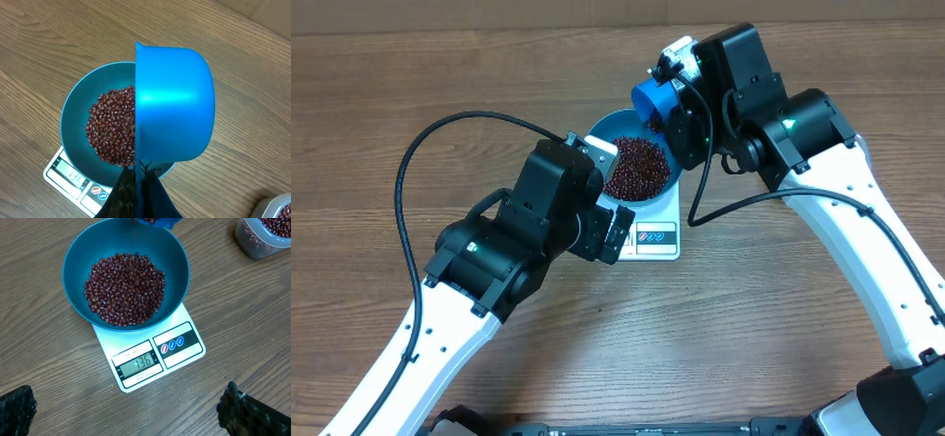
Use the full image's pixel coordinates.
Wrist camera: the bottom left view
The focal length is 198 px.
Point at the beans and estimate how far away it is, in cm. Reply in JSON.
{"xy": [125, 288], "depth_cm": 30.2}
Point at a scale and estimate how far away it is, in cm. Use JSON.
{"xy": [182, 349], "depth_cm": 32.1}
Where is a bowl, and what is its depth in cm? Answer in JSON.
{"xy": [75, 263], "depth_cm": 28.4}
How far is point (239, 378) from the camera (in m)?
0.33
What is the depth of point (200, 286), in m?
0.37
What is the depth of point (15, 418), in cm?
8.2
